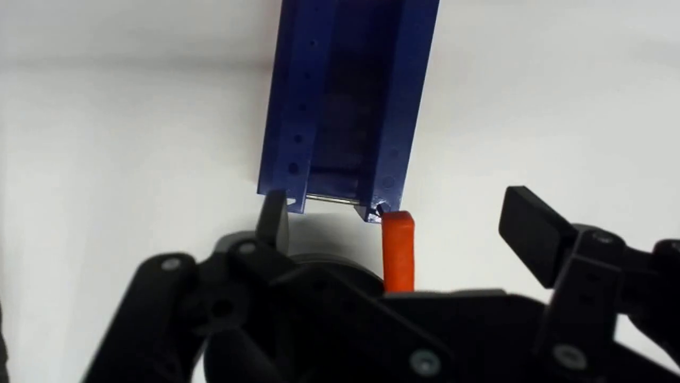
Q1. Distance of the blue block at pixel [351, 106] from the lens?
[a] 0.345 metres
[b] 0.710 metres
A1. [a]

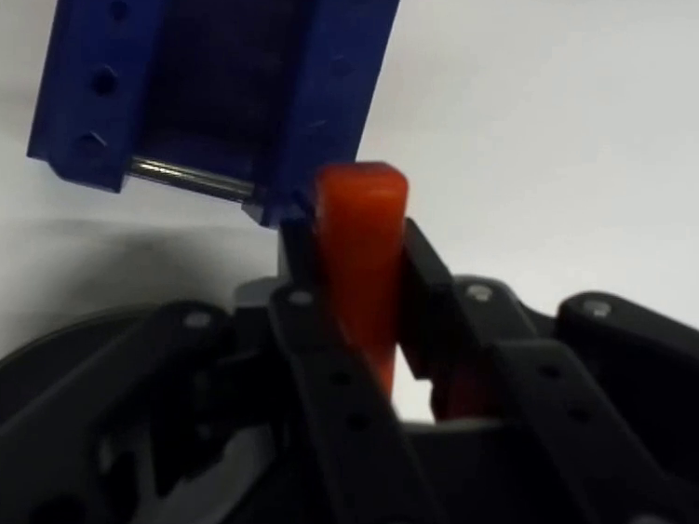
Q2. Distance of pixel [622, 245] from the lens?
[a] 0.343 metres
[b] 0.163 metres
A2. [a]

